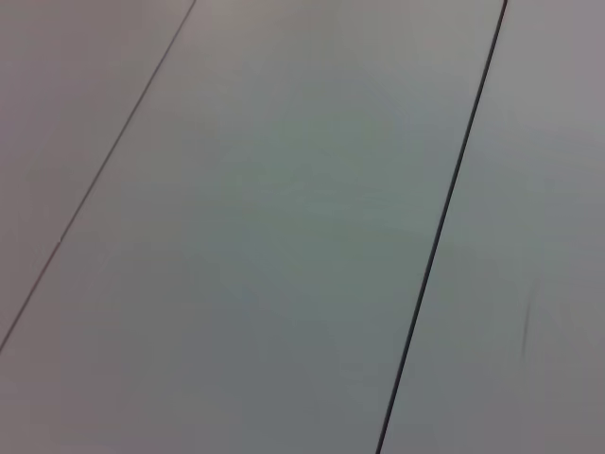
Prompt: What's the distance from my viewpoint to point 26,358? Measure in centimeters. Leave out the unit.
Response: 52.0

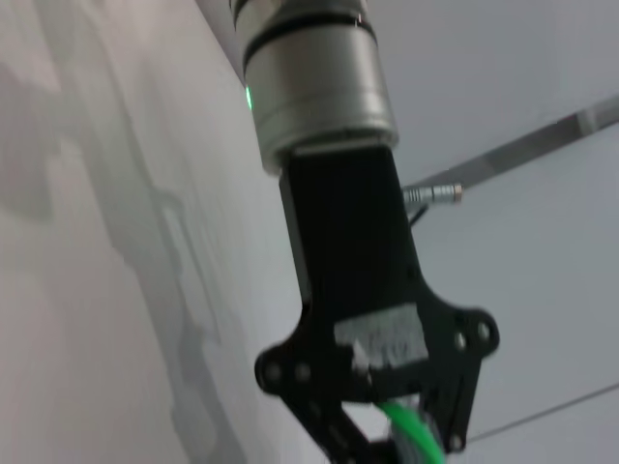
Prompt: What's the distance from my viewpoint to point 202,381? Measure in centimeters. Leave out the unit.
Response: 22.8

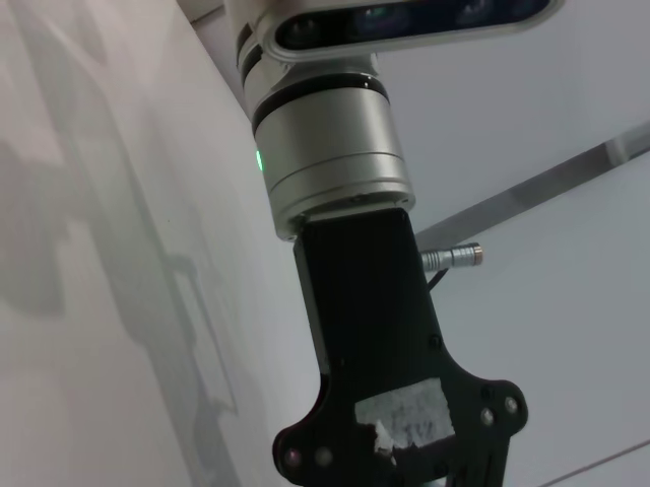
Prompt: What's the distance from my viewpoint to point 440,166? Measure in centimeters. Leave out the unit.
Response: 89.7

